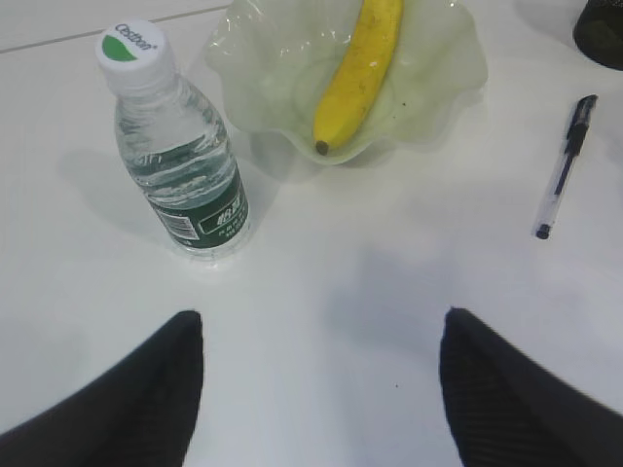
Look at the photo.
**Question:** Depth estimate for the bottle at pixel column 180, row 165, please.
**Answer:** The camera is 253 mm from the bottle at pixel column 180, row 165.

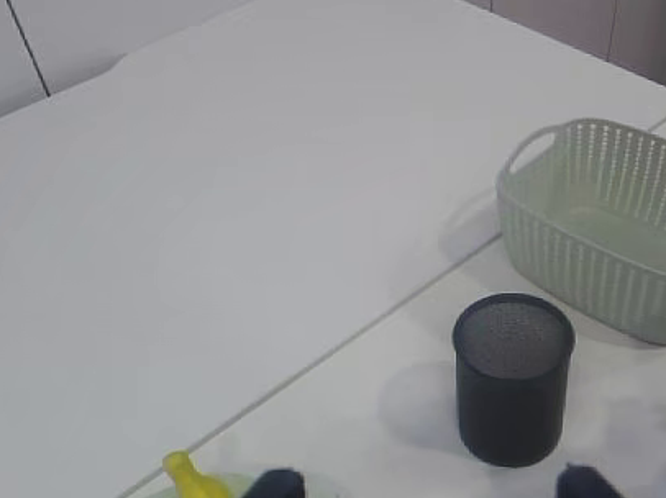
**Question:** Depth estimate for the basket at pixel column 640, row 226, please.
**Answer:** The camera is 757 mm from the basket at pixel column 640, row 226.

